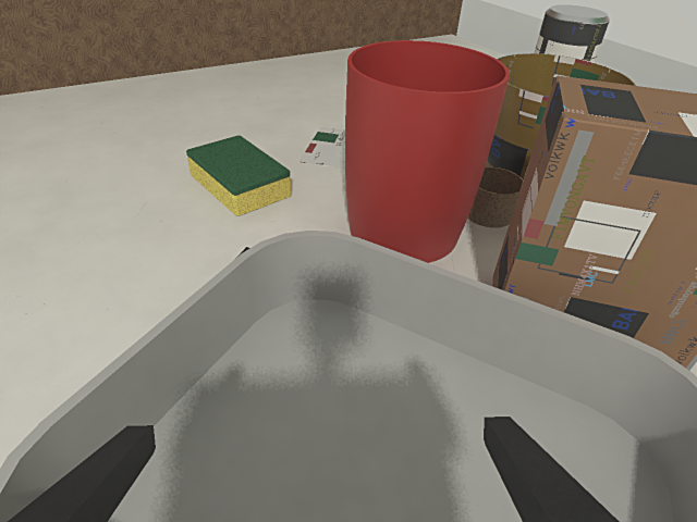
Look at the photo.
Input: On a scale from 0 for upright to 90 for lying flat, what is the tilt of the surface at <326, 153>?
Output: 90°
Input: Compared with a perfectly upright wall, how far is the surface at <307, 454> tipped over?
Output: 90°
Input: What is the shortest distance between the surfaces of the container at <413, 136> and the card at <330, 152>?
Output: 6.3 centimeters
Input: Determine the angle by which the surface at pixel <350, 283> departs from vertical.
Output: 0°
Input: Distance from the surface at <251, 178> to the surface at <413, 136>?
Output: 16.2 centimeters
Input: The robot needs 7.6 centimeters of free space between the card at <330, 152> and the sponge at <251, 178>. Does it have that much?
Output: no
